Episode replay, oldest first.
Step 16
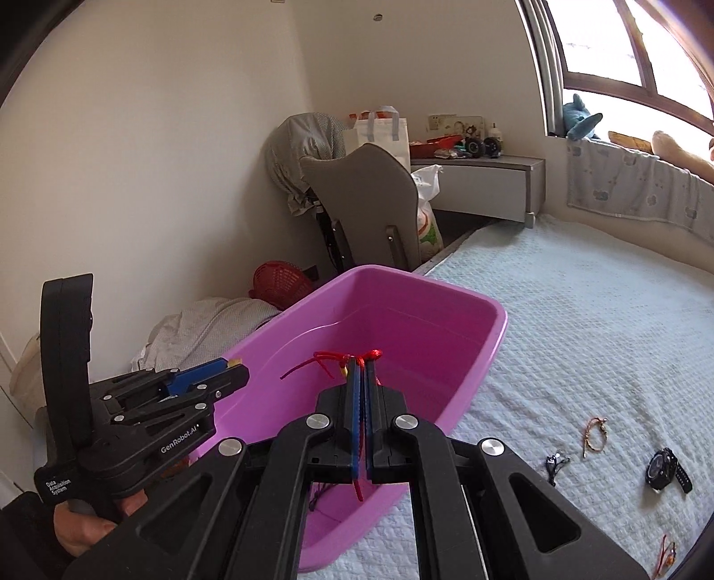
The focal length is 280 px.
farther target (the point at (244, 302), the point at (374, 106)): the point at (374, 106)
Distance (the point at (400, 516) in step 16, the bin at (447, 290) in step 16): 0.308 metres
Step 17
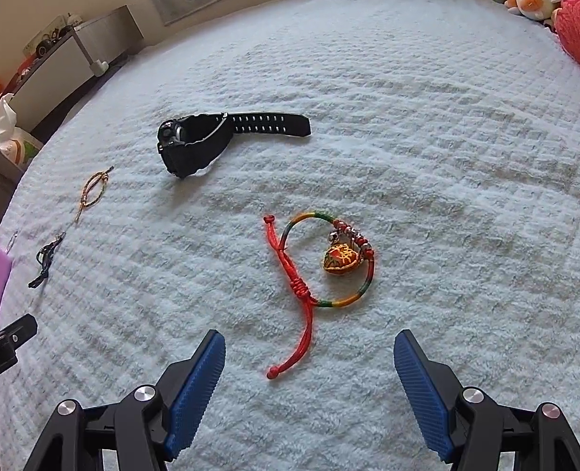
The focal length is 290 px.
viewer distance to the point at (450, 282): 0.134 metres
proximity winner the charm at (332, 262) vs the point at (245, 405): the point at (245, 405)
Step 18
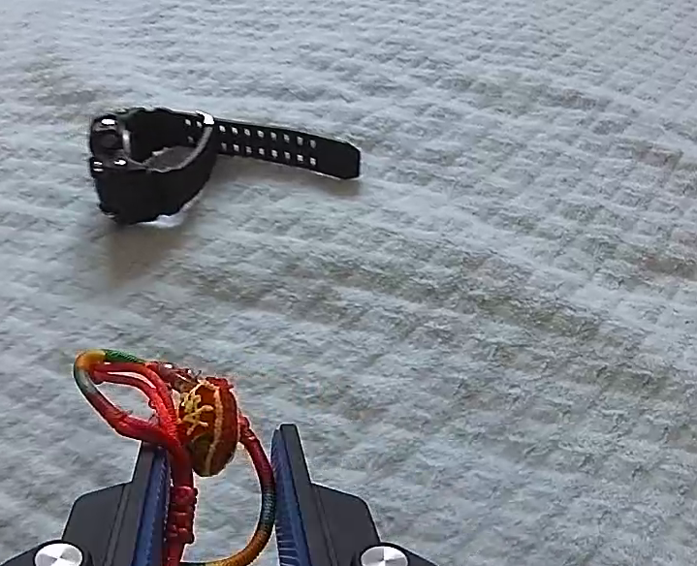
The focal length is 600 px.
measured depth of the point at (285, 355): 0.233 metres
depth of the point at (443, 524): 0.190 metres
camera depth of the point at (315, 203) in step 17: 0.185 metres
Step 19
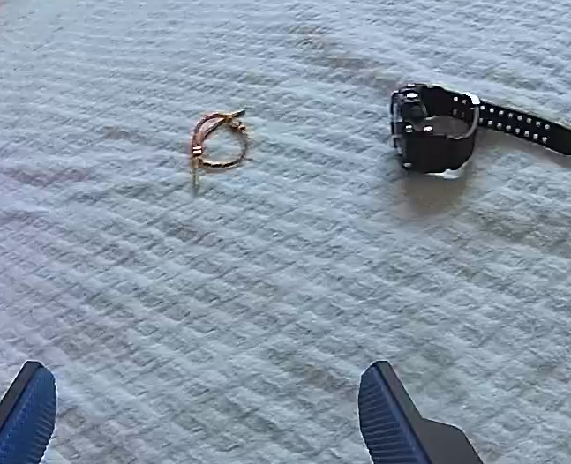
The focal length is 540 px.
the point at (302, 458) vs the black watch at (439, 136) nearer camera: the point at (302, 458)
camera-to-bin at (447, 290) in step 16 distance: 0.352 metres
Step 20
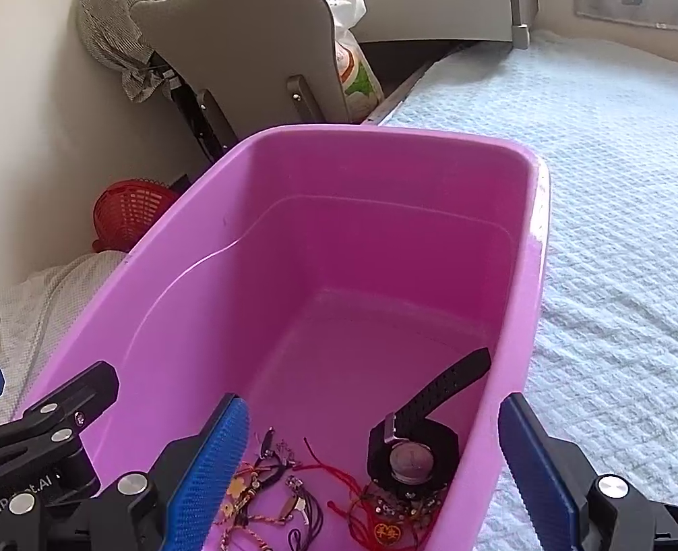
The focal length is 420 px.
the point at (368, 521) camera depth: 0.277 metres
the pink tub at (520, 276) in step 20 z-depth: 0.180 metres
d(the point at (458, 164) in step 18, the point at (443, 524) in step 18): 0.183 metres
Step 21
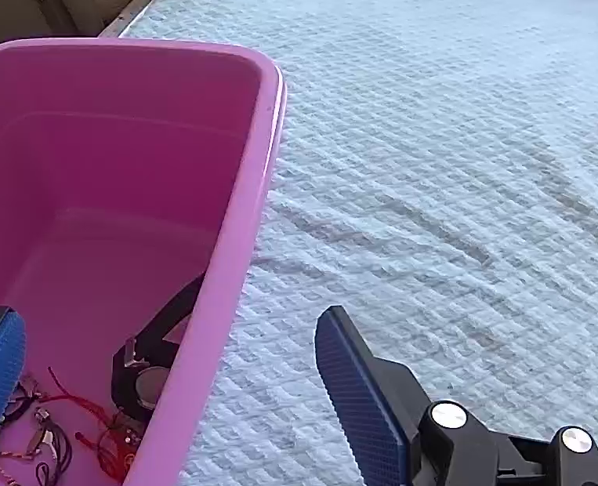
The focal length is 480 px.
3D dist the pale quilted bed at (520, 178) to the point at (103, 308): 0.443 metres
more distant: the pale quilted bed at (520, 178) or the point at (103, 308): the pale quilted bed at (520, 178)
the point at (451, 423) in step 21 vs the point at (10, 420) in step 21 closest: the point at (451, 423) in step 21
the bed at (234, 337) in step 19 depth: 0.318 metres
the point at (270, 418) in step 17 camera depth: 0.119 metres
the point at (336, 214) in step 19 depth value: 0.356 metres
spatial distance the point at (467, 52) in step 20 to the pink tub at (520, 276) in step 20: 0.894 metres
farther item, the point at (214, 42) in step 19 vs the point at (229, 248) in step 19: the point at (214, 42) in step 19
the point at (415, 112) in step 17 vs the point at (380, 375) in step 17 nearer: the point at (380, 375) in step 17
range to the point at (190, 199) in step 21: 0.403 metres
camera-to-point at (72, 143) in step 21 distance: 0.371 metres
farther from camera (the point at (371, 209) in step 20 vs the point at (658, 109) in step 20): the point at (658, 109) in step 20
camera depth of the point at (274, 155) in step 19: 0.407 metres
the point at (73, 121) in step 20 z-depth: 0.917 metres
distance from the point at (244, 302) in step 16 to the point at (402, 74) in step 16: 1.414 metres
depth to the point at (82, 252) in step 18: 0.271 metres
